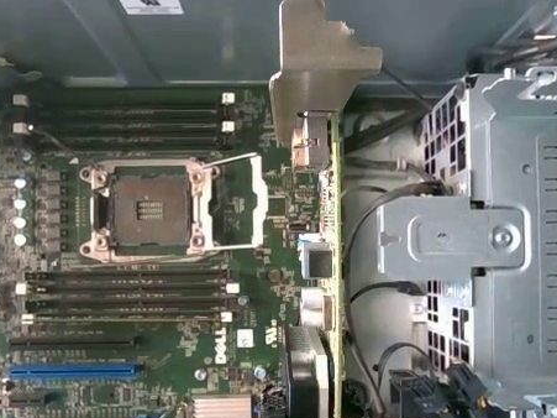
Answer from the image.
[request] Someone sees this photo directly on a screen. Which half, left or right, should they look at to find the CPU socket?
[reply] left
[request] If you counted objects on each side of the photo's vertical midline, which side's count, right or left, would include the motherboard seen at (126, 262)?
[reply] left
